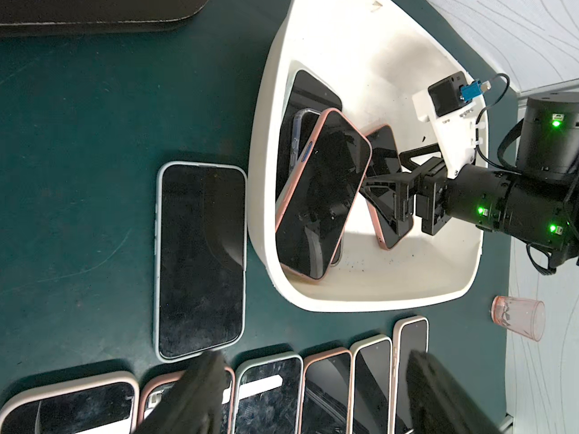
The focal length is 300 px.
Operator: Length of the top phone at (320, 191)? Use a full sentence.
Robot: End to end, the top phone at (320, 191) spans about 5.8 in.
